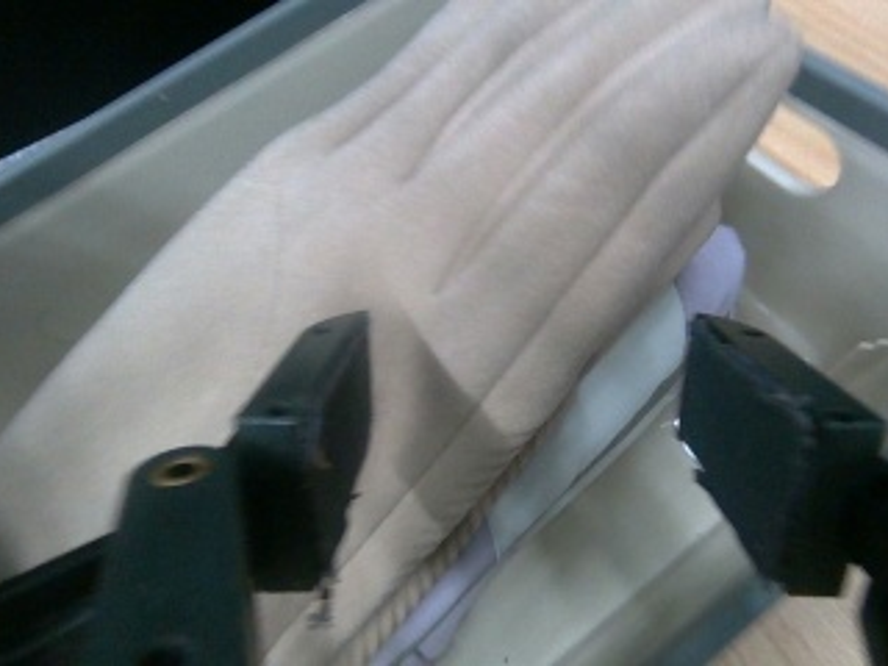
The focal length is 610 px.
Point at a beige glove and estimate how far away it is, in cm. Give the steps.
Location: (478, 206)
Edges: (242, 173), (532, 432)
Size in the image = sqrt((532 - 242)^2 + (432 - 173)^2) = 389 px
True size ≈ 8.3 cm
Distance = focal length * true size / size in the image = 610 * 8.3 / 389 = 13.0 cm
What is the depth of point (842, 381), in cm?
17.5
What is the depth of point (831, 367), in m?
0.184
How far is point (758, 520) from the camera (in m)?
0.076
